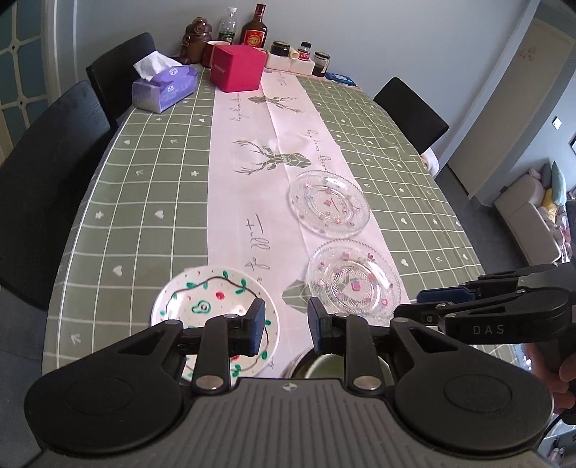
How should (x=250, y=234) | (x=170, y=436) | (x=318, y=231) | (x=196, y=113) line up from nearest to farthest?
(x=170, y=436)
(x=250, y=234)
(x=318, y=231)
(x=196, y=113)

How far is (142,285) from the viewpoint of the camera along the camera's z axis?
0.297m

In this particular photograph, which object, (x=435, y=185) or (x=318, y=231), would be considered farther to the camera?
(x=435, y=185)

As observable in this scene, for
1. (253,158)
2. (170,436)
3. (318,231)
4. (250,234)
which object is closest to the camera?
(170,436)

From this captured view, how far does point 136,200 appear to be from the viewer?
0.368 m

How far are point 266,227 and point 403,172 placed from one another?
0.427 m

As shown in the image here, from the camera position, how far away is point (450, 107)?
120.7 cm

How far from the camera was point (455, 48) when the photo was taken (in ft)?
2.935

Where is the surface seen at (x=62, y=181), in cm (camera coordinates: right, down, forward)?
(-37.3, -9.6, 31.7)

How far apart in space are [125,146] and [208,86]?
0.357m

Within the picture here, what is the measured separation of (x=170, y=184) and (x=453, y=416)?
449mm

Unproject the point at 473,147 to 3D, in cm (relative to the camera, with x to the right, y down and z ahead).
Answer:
(192.9, -97.4, 219.5)

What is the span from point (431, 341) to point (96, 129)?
0.611 m

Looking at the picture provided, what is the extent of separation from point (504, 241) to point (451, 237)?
2.316 meters

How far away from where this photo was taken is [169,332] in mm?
84

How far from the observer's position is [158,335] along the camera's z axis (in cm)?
8.4

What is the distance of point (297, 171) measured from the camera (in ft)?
1.654

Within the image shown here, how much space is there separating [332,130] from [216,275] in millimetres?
515

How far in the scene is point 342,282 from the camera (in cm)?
38.1

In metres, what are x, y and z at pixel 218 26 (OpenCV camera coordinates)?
(-0.264, -0.802, 0.743)

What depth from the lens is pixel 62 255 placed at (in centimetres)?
27.7

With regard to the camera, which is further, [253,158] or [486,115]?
[486,115]
